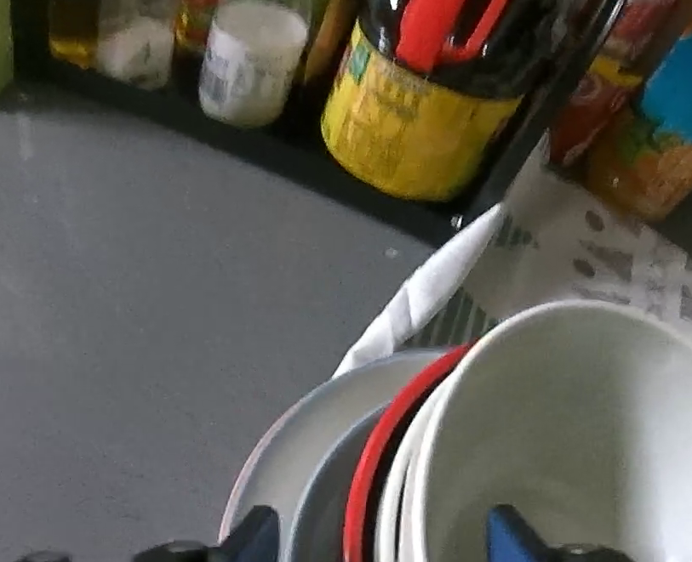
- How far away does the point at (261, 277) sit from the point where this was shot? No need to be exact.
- around 334 millimetres
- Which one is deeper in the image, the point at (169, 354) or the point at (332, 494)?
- the point at (169, 354)
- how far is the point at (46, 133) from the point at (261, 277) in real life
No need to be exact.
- around 167 millimetres
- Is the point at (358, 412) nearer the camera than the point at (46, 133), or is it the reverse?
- the point at (358, 412)
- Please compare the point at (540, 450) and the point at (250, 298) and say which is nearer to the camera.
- the point at (540, 450)
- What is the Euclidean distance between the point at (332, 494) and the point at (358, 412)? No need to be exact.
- around 52 millimetres
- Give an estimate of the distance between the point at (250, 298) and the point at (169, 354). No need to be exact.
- around 53 millimetres
